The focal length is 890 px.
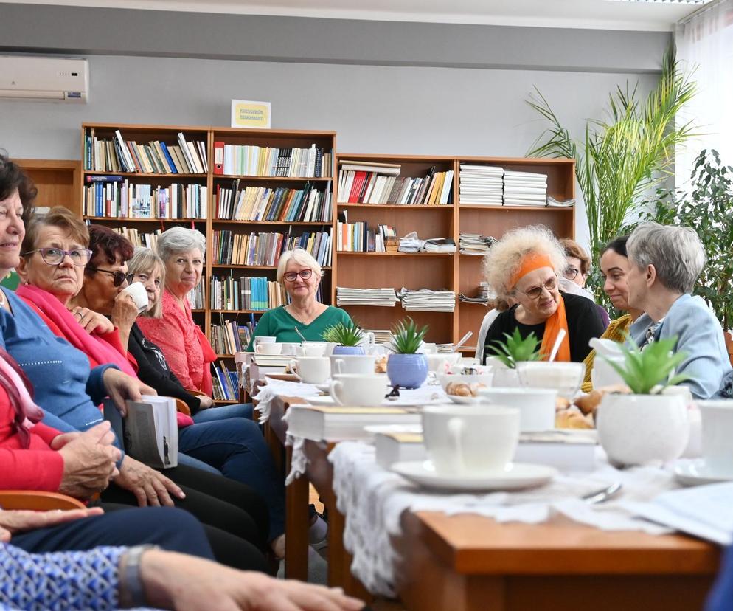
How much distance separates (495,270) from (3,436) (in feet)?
7.37

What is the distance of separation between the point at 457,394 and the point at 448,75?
17.1 ft

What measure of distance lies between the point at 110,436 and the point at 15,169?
71 cm

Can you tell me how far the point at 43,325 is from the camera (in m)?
2.07

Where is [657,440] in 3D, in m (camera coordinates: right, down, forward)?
(0.32, 0.15, 0.97)

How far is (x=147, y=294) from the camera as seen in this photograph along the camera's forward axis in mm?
3588

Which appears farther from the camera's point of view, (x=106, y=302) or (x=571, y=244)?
(x=571, y=244)

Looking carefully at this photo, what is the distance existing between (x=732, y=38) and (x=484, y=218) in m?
2.00

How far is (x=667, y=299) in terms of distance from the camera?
2650 mm

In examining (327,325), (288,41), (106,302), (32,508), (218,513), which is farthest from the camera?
(288,41)

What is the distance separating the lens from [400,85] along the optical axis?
21.0 feet

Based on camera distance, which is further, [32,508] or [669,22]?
[669,22]

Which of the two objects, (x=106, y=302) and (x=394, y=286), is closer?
(x=106, y=302)

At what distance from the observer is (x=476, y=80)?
21.2 feet

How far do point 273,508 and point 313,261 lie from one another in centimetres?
228

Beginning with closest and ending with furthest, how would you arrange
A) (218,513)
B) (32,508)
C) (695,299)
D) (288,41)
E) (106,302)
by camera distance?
(32,508) → (218,513) → (695,299) → (106,302) → (288,41)

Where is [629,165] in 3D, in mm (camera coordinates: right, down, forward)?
(1779, -946, 6023)

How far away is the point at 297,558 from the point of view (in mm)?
2062

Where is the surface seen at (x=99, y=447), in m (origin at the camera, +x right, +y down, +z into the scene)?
(-0.50, 0.27, 1.67)

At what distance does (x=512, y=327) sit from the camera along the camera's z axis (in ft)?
11.5

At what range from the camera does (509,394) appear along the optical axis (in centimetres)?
109

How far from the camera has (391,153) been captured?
253 inches

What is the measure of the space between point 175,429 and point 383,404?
0.74 m
